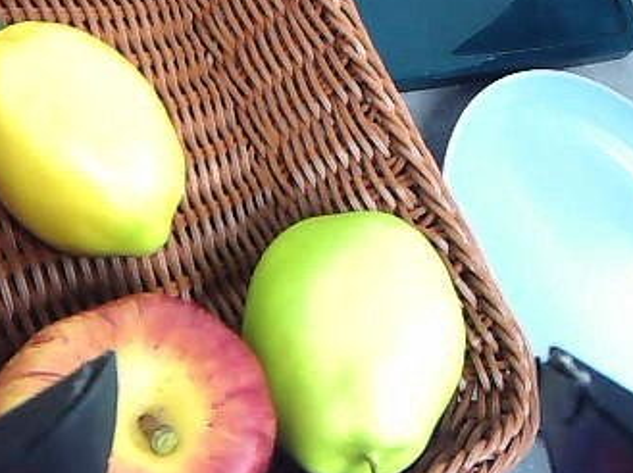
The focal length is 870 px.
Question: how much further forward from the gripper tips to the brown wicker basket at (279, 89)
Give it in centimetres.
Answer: To be level with the brown wicker basket at (279, 89), the gripper must still advance 22.4 centimetres.

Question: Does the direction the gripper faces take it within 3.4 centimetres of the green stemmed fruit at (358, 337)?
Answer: Nope.

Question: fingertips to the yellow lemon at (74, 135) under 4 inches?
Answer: Nope.

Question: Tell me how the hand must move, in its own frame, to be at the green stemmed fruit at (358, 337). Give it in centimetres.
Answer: The hand-frame displacement from the fingertips to the green stemmed fruit at (358, 337) is 0.7 centimetres to the right, 5.1 centimetres down and 11.3 centimetres forward.

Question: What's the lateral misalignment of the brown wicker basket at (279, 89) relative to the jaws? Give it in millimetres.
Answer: Laterally, the brown wicker basket at (279, 89) lies away from the gripper tips by 21 millimetres to the left.

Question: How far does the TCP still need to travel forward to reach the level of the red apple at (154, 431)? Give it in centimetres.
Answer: The along-axis distance from the fingertips to the red apple at (154, 431) works out to 7.5 centimetres.

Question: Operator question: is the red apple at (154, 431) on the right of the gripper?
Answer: Nope.

